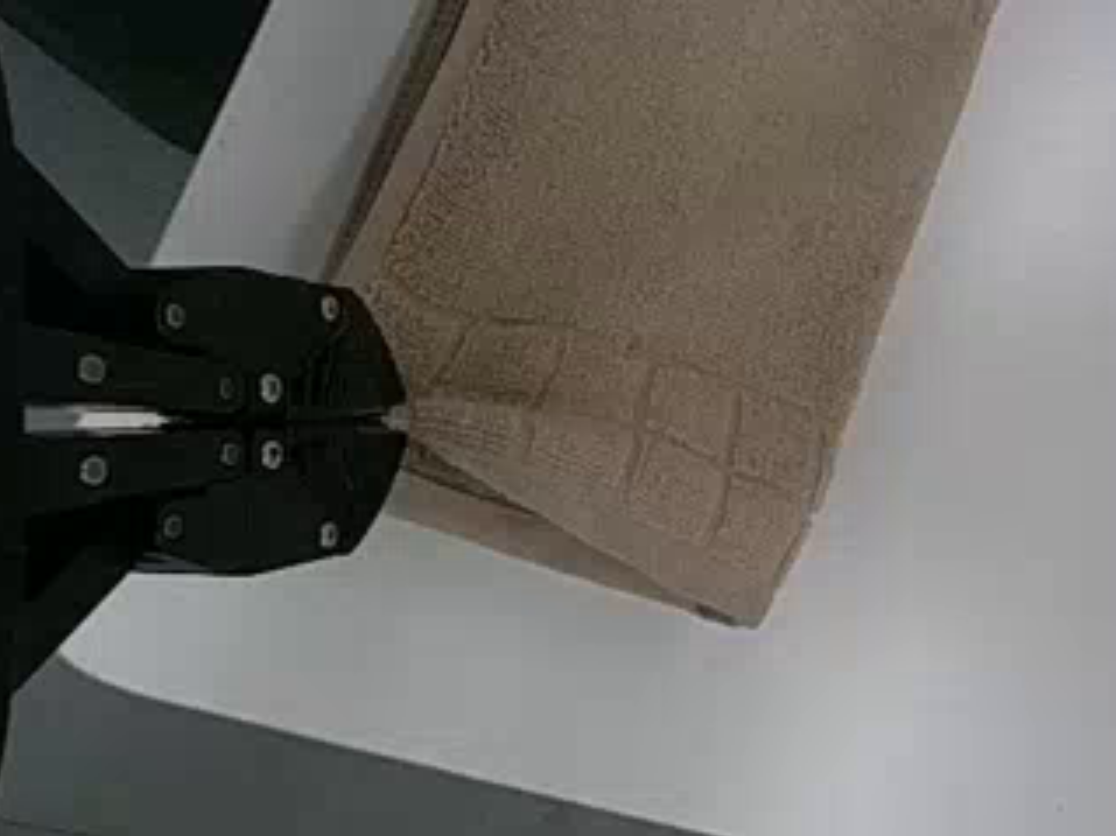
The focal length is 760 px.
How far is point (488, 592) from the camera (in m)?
0.232
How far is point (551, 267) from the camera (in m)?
0.228
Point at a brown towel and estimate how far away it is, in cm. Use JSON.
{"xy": [624, 260], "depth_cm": 23.5}
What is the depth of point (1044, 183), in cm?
29.1
